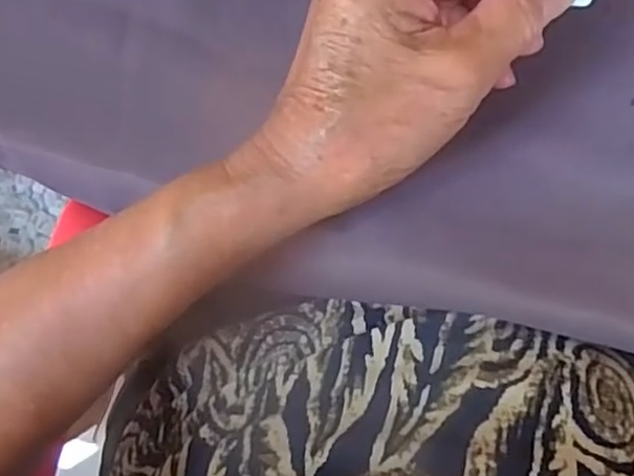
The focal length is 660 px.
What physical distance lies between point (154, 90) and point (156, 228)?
0.264 ft

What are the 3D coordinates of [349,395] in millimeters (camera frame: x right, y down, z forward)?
(12, 61, 259)

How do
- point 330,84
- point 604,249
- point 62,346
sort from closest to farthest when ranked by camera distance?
point 330,84
point 62,346
point 604,249

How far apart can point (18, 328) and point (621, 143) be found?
0.233 meters

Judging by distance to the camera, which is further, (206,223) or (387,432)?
(387,432)

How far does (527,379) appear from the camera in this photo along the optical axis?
0.255 metres

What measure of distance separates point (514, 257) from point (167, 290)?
0.134m

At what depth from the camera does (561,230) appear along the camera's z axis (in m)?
0.259

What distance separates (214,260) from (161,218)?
0.023 metres

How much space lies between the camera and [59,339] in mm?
229

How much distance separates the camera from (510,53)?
210 mm

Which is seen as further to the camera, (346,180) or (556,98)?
(556,98)

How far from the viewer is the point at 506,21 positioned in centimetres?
20.7

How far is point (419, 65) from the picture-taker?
0.660ft

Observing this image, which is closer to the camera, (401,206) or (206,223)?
(206,223)

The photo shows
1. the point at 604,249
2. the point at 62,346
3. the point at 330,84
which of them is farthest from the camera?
the point at 604,249

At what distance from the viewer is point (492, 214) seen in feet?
0.858

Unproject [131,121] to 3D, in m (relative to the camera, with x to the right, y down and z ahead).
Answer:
(-0.079, -0.050, 0.276)

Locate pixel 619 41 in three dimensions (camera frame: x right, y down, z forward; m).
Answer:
(0.116, -0.076, 0.259)

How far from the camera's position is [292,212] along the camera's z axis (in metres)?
0.219

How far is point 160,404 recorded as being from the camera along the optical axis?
0.995 feet

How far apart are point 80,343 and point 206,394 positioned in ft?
0.262

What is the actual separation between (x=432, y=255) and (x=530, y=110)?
67 mm
